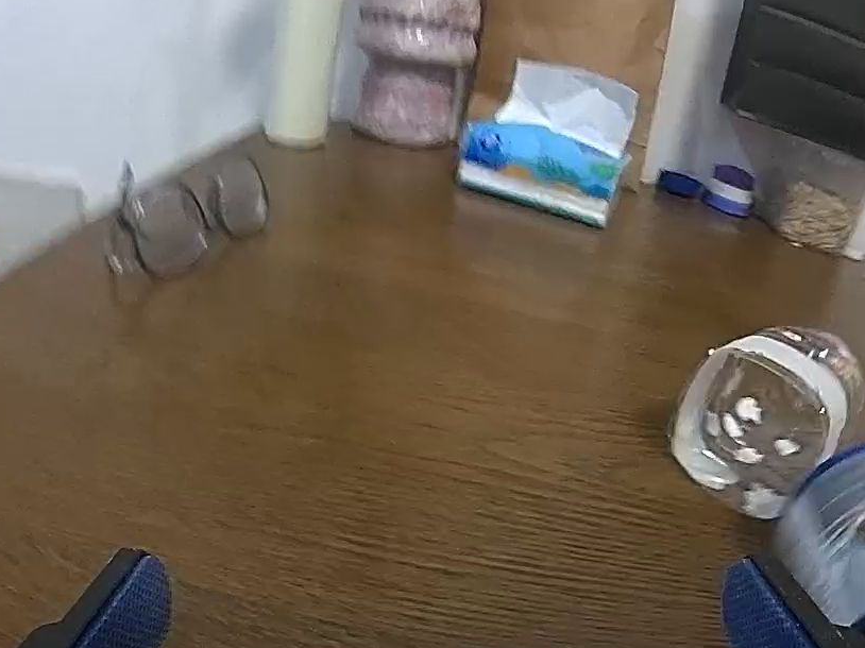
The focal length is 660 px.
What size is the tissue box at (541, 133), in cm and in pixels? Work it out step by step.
Actual size ~ 12.3 cm
Endpoints: (494, 119), (626, 159)
Size in pixels = sqrt((626 - 494)**2 + (159 - 119)**2) = 138 px
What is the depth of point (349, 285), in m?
0.36
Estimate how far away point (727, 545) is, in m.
0.23
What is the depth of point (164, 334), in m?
0.29
